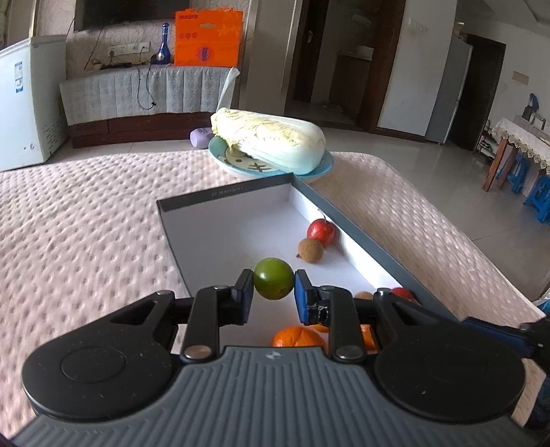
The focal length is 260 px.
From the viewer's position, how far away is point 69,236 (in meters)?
0.236

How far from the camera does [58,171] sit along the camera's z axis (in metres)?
0.335

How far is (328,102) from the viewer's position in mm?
3294

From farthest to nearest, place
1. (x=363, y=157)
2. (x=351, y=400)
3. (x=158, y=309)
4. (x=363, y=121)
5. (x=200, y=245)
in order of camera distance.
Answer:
(x=363, y=121) → (x=363, y=157) → (x=200, y=245) → (x=158, y=309) → (x=351, y=400)

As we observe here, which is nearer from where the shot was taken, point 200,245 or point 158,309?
point 158,309

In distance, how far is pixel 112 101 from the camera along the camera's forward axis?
1299mm

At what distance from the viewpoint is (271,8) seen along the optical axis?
1501 millimetres

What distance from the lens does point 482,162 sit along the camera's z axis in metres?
2.869

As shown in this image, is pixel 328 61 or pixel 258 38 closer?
pixel 258 38

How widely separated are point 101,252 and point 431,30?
3.122 metres

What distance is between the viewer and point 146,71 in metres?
1.256

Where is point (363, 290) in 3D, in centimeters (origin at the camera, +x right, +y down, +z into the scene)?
(9.1, 7.6, 24.2)

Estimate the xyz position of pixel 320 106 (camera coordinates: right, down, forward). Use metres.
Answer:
(0.588, -1.390, 3.038)

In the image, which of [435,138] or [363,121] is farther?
[435,138]

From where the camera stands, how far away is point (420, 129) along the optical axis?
2.601 meters

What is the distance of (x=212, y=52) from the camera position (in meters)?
1.317

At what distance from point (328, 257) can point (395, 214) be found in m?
0.167

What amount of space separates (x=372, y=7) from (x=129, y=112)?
3.392 metres

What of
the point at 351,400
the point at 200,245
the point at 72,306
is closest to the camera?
the point at 351,400

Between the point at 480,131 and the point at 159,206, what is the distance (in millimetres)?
4426

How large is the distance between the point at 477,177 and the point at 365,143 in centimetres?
147.1

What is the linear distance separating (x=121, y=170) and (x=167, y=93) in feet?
4.314

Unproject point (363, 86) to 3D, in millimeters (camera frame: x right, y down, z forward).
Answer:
(1042, -1507, 2597)
